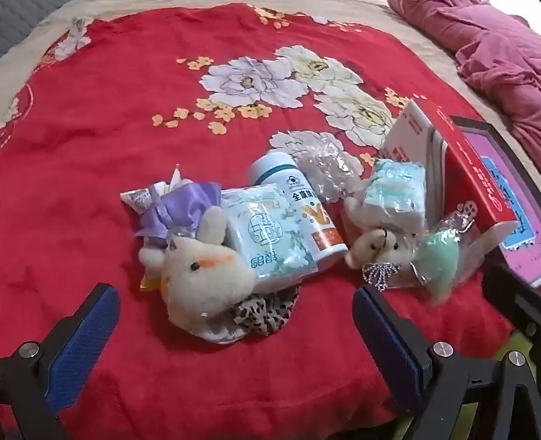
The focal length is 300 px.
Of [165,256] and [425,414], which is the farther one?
[165,256]

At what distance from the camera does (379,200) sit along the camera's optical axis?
0.229 m

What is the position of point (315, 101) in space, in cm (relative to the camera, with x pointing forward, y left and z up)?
(40.5, -6.9, 17.0)

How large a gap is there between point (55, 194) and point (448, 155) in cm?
39.4

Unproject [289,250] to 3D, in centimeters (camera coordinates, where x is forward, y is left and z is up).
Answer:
(20.0, -1.3, -2.0)

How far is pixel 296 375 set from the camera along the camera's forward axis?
0.628ft

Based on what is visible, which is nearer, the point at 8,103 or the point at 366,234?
the point at 366,234

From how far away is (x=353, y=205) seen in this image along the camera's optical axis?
0.264m

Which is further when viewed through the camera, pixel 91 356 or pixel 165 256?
pixel 165 256

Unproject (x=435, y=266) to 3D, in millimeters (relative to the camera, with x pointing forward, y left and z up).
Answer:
(223, -141, -41)

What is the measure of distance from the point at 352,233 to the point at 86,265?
0.230m

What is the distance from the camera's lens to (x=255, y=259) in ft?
0.622

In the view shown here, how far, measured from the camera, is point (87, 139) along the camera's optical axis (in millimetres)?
289

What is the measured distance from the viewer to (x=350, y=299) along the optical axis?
23.2cm

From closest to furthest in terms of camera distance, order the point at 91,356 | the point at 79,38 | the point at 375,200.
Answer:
the point at 91,356 < the point at 375,200 < the point at 79,38

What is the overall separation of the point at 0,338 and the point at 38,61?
0.533 m

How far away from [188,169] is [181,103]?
12.7 centimetres

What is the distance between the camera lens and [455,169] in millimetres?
248

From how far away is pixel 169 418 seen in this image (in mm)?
161

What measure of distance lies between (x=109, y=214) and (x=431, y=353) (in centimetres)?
25.6

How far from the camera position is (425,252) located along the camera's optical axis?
0.228 metres

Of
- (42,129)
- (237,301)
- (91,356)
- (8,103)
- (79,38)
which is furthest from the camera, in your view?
(79,38)

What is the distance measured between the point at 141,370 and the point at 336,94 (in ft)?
1.427
